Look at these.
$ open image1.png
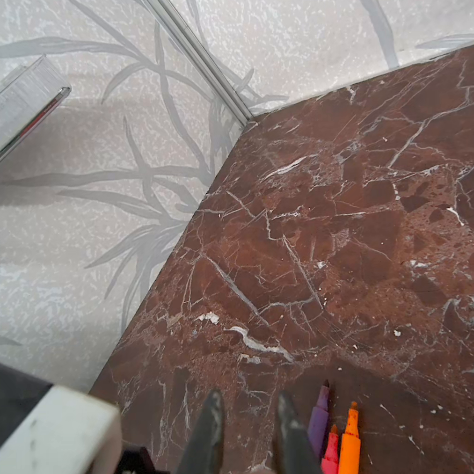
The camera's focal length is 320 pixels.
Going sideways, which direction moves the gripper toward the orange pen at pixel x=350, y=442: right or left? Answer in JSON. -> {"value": "right"}
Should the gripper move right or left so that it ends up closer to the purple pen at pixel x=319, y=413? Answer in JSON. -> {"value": "right"}
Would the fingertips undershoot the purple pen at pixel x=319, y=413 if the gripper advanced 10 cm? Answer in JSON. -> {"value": true}
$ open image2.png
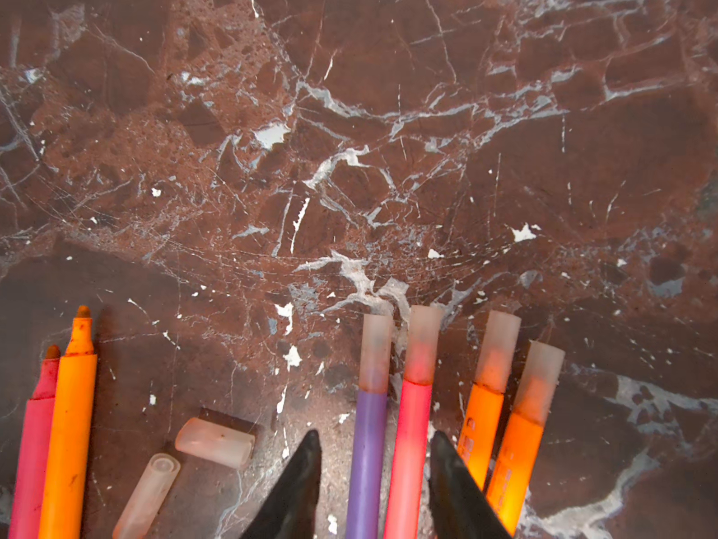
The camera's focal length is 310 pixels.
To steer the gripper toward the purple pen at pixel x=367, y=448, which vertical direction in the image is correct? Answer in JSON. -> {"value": "down"}
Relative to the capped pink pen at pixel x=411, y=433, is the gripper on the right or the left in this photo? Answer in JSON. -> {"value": "left"}
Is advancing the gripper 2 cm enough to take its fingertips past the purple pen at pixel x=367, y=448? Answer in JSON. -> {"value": false}
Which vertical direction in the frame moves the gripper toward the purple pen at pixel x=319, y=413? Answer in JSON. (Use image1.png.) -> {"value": "down"}
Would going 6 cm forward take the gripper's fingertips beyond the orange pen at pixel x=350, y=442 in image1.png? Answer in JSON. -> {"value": false}
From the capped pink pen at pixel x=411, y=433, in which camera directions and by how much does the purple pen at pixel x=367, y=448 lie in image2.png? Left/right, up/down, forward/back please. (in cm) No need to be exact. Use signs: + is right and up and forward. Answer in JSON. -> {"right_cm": -2, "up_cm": -1, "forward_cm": 0}
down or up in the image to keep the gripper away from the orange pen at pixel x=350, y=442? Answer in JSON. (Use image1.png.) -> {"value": "up"}
